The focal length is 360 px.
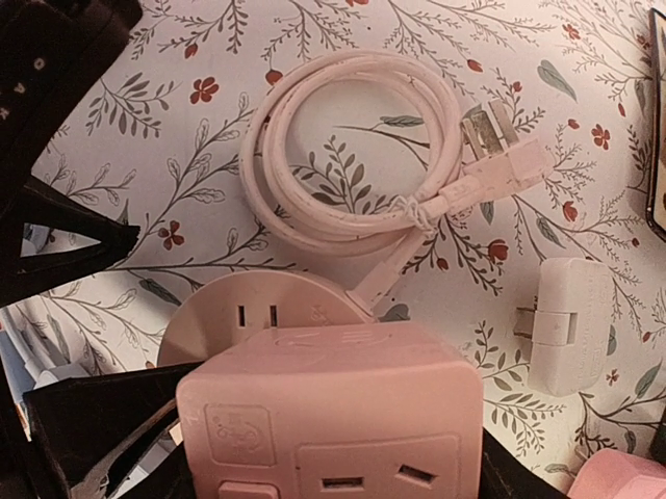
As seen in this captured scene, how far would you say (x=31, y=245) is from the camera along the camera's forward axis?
0.145m

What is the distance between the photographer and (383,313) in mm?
161

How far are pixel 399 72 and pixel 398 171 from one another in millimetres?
53

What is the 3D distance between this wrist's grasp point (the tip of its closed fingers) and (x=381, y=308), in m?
0.075

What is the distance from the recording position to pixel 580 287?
0.440 ft

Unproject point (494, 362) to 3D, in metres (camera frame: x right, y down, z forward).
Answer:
(0.080, 0.058, 0.159)

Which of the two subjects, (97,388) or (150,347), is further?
(150,347)

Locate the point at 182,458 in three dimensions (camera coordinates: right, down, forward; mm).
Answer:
(-34, 47, 65)

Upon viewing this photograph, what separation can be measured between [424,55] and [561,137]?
9.2 cm

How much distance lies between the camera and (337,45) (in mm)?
172

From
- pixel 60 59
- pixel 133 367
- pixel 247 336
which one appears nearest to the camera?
pixel 60 59

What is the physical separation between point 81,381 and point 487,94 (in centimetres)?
21.2

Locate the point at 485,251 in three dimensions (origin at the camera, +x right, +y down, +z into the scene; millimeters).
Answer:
(74, 2, 164)

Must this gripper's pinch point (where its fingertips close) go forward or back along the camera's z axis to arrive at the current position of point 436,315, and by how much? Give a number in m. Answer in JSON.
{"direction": "forward", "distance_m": 0.068}

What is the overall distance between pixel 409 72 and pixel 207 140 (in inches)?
4.21

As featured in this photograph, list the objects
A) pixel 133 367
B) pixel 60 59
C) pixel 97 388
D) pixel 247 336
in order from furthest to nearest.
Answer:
pixel 133 367, pixel 247 336, pixel 97 388, pixel 60 59

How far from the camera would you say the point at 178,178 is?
0.165m

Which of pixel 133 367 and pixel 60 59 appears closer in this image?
pixel 60 59

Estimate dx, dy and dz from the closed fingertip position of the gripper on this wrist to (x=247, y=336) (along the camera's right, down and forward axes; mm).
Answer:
(-33, -20, 31)

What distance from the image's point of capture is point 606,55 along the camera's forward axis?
0.575 feet

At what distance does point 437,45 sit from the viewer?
173 millimetres

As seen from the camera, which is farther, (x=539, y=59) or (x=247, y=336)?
(x=539, y=59)

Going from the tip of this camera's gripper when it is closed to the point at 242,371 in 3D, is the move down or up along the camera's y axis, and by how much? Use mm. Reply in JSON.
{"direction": "up", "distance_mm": 29}

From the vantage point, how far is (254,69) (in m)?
0.170

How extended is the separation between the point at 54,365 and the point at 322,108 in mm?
212

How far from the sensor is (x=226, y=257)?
16.2 cm

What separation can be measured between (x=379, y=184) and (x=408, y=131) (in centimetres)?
3.2
